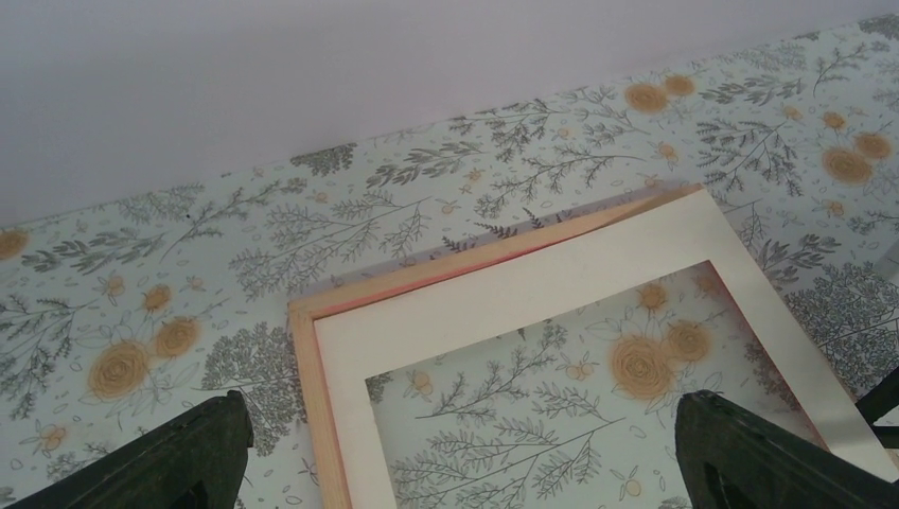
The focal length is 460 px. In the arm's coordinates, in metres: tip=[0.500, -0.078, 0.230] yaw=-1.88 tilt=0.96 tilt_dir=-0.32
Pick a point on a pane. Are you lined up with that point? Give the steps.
Pane: at (526, 421)
Spot straight below the gripper: (453, 483)
Gap right in the image ≈ 0.048 m
Gap up in the image ≈ 0.036 m
Image right, in the arm's axes = (cos(yaw), sin(yaw)) = (cos(-1.88), sin(-1.88)) = (-0.304, -0.953)
Image up, in the arm's axes = (-sin(yaw), cos(yaw)) = (0.953, -0.304)
Move = gap right × image right + gap up × image up = 0.048 × (-0.304, -0.953) + 0.036 × (0.953, -0.304) = (0.020, -0.057) m
New position = tip + move = (0.500, -0.078) + (0.020, -0.057) = (0.520, -0.135) m
Distance to move = √(0.020² + (-0.057)²) = 0.060 m
Lined up (within 0.02 m)? 0.060 ≥ 0.02, so no
